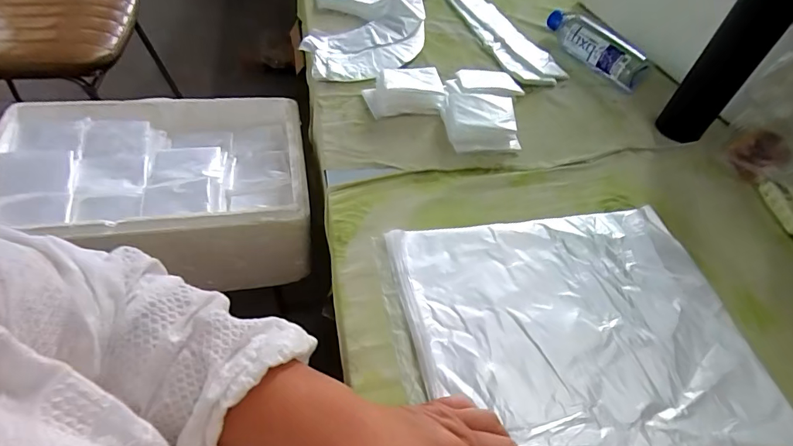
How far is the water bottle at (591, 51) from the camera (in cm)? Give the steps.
Edges: (549, 14), (639, 75)
Real span: about 18.4 cm
Span in pixels = sqrt((639 - 549)^2 + (75 - 14)^2) = 109 px
Focal length: about 440 px
Depth = focal length * real span / span in pixels = 440 * 18.4 / 109 = 74.3 cm
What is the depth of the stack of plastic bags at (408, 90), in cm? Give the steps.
Edges: (362, 95), (444, 89)
Real span: about 11.8 cm
Span in pixels = sqrt((444 - 362)^2 + (95 - 89)^2) = 82 px
Depth = focal length * real span / span in pixels = 440 * 11.8 / 82 = 63.3 cm
